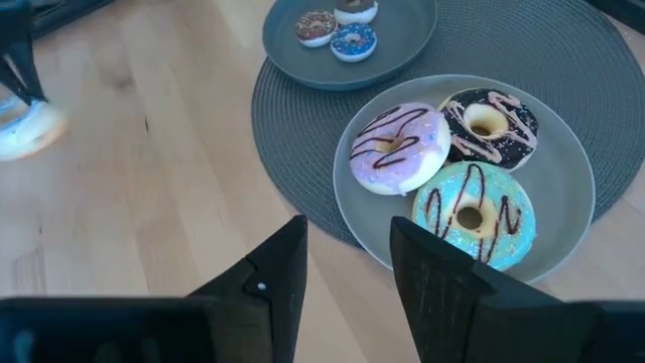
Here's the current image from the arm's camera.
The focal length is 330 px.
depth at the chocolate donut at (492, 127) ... 272 millimeters
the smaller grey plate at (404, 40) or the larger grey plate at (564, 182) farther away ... the smaller grey plate
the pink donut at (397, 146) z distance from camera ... 255 millimeters
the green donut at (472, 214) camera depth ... 246 millimeters
